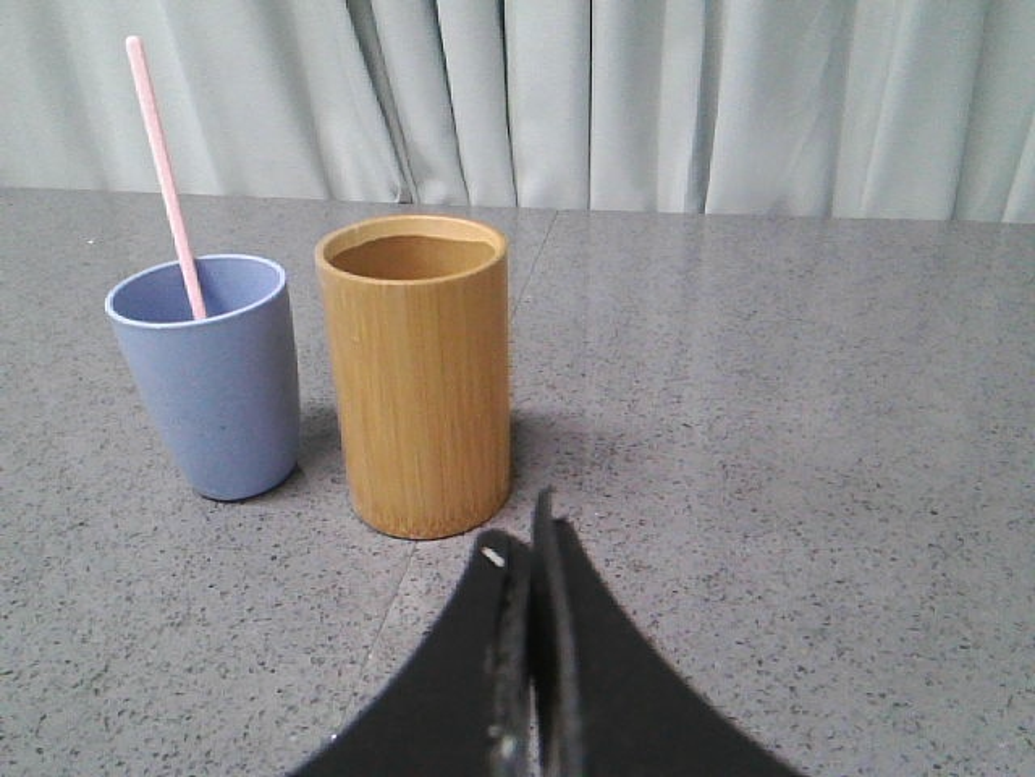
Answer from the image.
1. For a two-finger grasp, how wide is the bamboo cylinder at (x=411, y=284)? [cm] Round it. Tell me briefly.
8 cm wide.
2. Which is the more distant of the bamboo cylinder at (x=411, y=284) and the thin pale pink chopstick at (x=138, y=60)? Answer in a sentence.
I think the thin pale pink chopstick.
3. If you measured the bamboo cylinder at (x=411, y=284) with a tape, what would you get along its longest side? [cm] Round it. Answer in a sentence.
I'd guess 15 cm.
